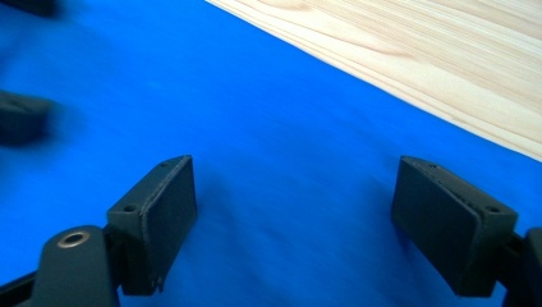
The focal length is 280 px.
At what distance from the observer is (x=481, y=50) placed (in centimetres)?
14.5

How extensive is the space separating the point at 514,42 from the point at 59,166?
0.219 metres

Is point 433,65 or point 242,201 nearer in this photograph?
point 242,201

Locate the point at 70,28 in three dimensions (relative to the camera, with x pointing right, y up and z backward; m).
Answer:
(-0.111, 0.069, -0.153)

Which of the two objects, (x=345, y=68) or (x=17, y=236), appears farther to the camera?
(x=345, y=68)

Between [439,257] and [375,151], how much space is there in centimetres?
4.3

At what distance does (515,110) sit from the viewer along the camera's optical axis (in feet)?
0.415

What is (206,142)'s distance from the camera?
10.1cm

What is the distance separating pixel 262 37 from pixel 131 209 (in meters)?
0.118

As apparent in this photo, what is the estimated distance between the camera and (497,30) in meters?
0.153

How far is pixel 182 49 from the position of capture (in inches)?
5.46

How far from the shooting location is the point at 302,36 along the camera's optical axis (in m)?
0.152

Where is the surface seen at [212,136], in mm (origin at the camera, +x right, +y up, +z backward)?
(-21, 6, -102)

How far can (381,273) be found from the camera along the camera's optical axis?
0.259 feet

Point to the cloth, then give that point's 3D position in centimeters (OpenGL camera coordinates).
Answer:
(281, 166), at (0.4, -0.5, -9.6)

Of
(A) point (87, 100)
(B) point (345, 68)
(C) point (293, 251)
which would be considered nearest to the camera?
(C) point (293, 251)

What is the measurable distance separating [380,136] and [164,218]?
0.091 meters

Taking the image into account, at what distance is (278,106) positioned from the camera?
0.120 meters
